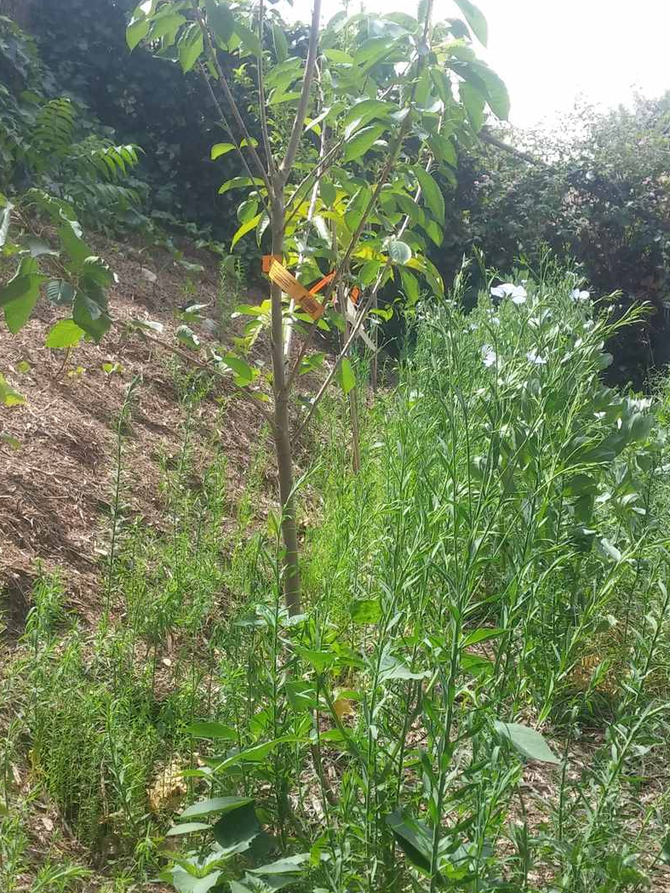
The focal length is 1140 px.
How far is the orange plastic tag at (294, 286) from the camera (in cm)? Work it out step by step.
Edges: (261, 258), (333, 278)
Actual size ~ 19.9 cm
Apparent size = sqrt((333 - 261)**2 + (278 - 258)**2) = 75 px
Distance from the camera = focal length * actual size / apparent size = 1140 * 19.9 / 75 = 302.5 cm
